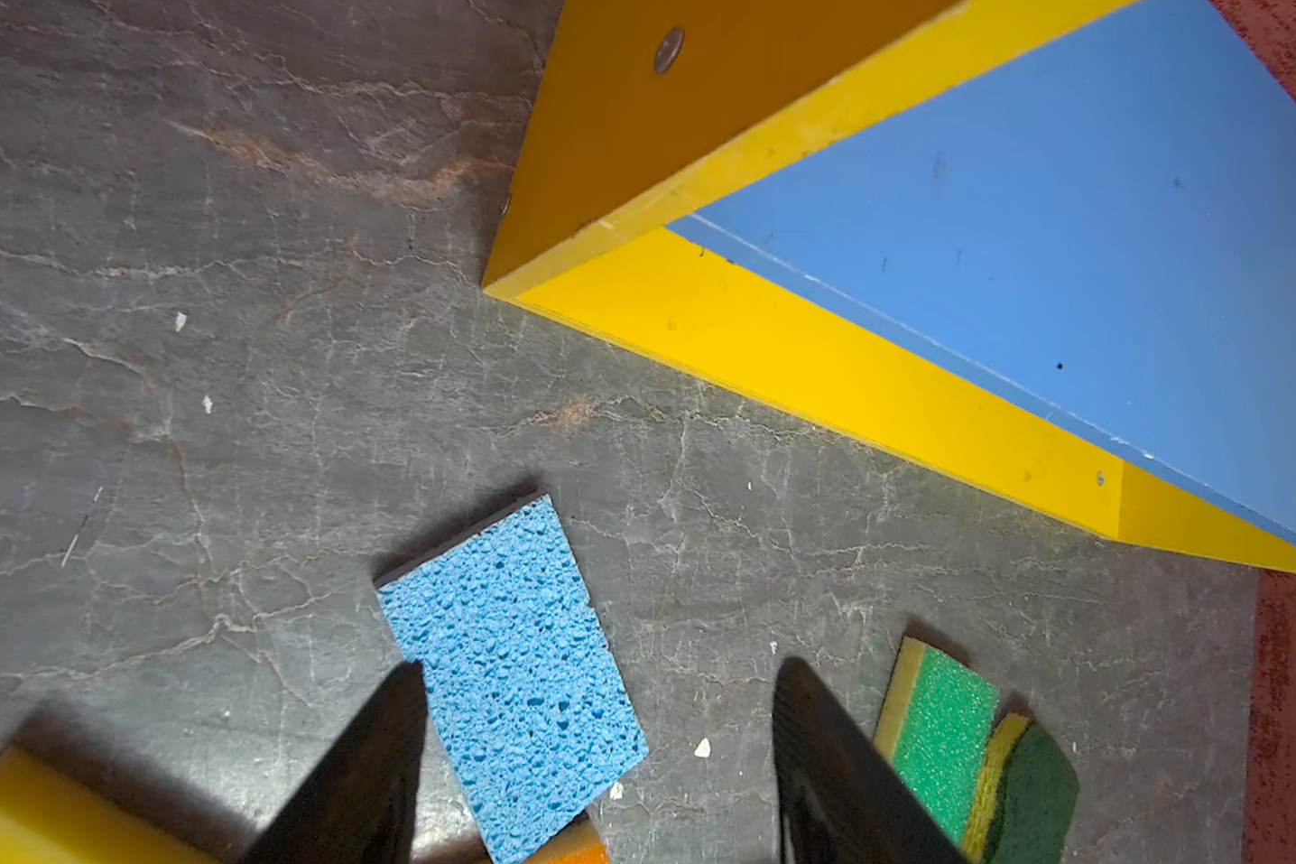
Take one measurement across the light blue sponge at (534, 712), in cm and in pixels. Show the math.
Physical size: about 12.1 cm
Edge pixels: (460, 541), (578, 812)
Size in pixels = sqrt((578 - 460)^2 + (812 - 541)^2) = 296 px
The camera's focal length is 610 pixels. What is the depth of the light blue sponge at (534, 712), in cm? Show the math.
Distance = focal length * physical size / size in pixels = 610 * 12.1 / 296 = 24.9 cm
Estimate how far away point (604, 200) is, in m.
0.158
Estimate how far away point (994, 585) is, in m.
0.406
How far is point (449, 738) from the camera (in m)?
0.237
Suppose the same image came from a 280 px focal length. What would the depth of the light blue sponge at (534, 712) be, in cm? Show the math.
Distance = focal length * physical size / size in pixels = 280 * 12.1 / 296 = 11.4 cm
